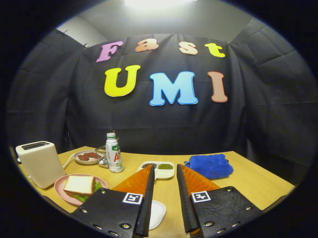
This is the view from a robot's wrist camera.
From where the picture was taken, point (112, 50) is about eighty-four centimetres away.
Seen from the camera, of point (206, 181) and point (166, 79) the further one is point (166, 79).
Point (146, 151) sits seventy-seven centimetres from the camera.
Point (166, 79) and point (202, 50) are fifty-one centimetres apart.
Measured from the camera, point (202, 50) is seventy-six centimetres away.
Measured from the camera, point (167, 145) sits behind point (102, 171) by thirty-six centimetres.
